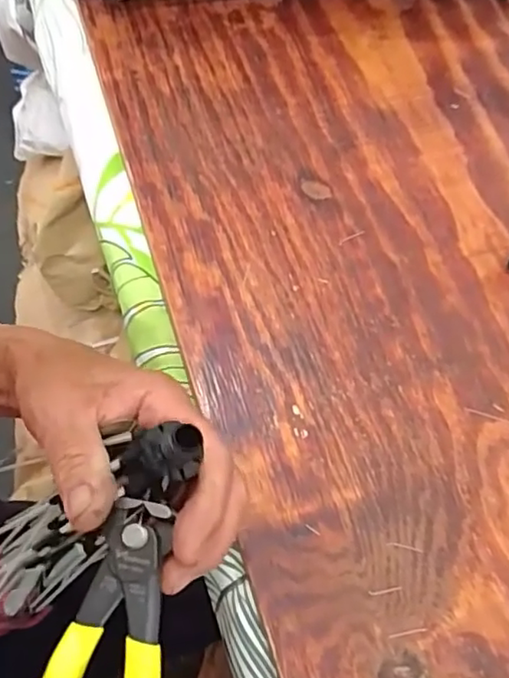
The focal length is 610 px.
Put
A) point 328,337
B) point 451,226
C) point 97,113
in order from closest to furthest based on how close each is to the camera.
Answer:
point 328,337 < point 451,226 < point 97,113

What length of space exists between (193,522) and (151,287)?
0.659 ft

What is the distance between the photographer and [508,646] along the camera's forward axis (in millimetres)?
306

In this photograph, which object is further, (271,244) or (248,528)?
(271,244)

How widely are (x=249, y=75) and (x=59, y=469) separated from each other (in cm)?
34.7

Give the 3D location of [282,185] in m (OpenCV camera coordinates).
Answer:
(0.018, -0.102, 0.427)

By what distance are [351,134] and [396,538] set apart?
11.27 inches

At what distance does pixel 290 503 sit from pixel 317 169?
235mm

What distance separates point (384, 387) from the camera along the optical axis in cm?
36.4

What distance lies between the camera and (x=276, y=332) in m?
0.37

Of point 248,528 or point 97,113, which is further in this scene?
point 97,113

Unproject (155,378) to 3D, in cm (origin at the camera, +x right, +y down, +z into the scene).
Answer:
(-4.5, 1.9, 27.3)

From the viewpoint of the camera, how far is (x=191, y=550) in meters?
0.22

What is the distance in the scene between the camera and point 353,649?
0.30m

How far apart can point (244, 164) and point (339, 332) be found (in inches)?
5.56

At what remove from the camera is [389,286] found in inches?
15.60

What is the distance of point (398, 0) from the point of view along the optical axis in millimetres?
530

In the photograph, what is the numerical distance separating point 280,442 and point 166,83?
0.28 m

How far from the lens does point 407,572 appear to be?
31.7 centimetres

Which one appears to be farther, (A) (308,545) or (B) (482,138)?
(B) (482,138)

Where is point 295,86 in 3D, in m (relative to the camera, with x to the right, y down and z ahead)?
(0.030, -0.184, 0.471)

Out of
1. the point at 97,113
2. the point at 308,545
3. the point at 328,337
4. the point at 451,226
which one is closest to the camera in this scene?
the point at 308,545

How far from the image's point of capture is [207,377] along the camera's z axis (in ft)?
1.16
